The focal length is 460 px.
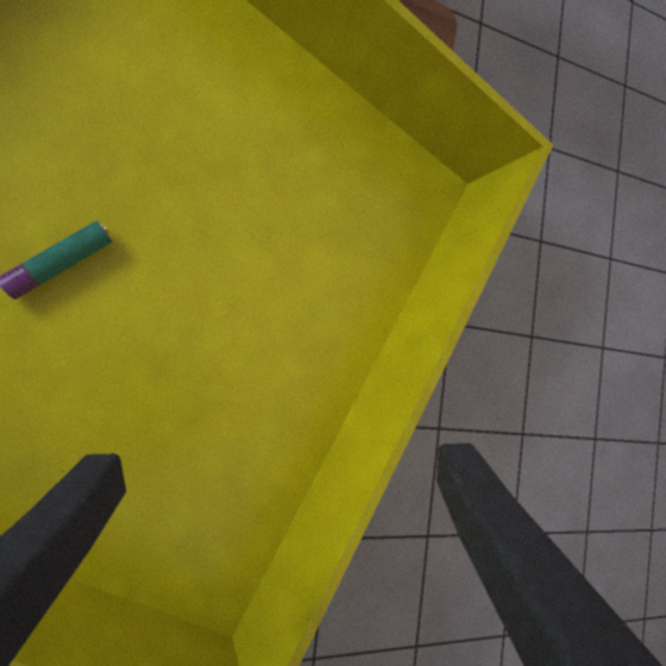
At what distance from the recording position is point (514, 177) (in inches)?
8.73

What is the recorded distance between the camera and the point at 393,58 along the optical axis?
0.21 metres

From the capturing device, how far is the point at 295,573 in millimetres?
199

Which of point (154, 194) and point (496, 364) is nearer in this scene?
point (154, 194)

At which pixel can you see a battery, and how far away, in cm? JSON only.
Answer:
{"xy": [55, 259], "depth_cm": 18.5}

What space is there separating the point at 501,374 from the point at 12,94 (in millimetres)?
276

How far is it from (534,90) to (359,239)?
0.515 ft

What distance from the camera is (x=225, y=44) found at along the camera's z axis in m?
0.22

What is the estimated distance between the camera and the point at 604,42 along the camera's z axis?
1.014ft

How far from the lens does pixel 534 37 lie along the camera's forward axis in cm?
28.8

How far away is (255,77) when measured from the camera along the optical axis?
8.83 inches

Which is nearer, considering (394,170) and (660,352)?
(394,170)

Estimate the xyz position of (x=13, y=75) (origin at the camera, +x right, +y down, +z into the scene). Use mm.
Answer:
(-130, -105, 190)

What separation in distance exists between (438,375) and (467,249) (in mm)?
69

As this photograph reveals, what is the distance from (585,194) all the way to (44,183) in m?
0.31

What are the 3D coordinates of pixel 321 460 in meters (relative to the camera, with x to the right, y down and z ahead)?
(-0.006, 0.064, 0.234)

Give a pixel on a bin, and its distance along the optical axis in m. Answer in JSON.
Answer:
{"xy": [234, 296], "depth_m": 0.220}

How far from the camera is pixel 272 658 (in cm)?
18.0

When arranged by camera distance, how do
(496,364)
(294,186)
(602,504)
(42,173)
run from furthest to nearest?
(602,504)
(496,364)
(294,186)
(42,173)
